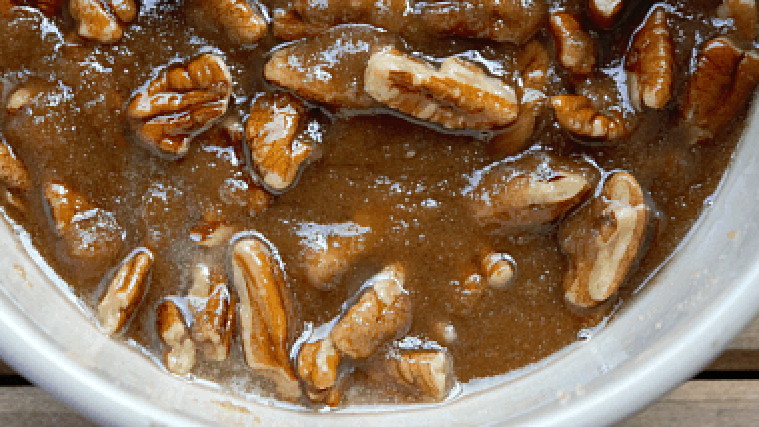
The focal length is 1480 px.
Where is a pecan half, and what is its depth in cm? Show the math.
Position in the image: (265, 313)
Edge pixels: (247, 235), (283, 397)
Size in the image = √((283 - 247)² + (397 - 235)²) = 166 px
Physical size ≈ 2.8 cm
Depth = focal length × physical size / size in the image = 1480 × 2.8 / 166 = 25.0 cm
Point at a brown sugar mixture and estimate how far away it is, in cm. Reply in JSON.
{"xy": [357, 17], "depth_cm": 25.3}
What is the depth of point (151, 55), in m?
0.255
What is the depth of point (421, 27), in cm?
25.4
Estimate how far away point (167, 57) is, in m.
0.255
